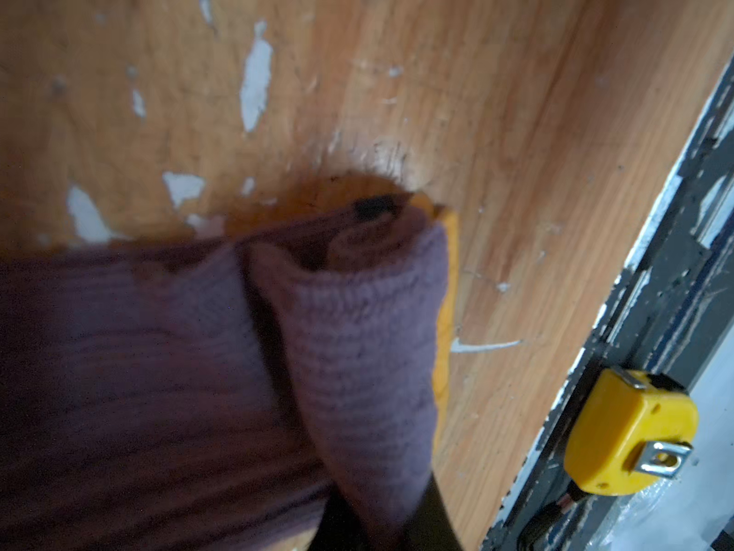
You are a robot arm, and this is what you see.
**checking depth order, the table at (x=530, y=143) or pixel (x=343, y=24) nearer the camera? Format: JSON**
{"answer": "pixel (x=343, y=24)"}

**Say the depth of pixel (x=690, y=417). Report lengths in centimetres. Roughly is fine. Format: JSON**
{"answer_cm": 14}

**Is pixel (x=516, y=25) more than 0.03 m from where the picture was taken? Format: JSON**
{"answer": true}

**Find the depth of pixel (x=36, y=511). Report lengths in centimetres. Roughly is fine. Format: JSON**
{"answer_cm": 7}

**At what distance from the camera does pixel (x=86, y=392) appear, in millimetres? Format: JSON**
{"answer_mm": 66}

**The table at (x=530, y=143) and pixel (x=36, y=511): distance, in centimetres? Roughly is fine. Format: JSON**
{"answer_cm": 14}

